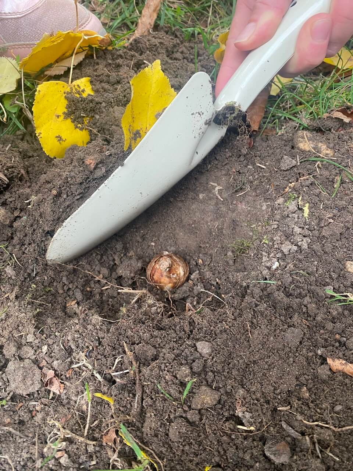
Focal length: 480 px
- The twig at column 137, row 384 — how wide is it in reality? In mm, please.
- roughly 4 millimetres
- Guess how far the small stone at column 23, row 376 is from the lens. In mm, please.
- roughly 323 millimetres
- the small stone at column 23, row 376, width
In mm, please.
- roughly 26 millimetres
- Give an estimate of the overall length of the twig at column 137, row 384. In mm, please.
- roughly 49 millimetres
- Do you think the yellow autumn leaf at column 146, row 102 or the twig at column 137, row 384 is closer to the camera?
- the twig
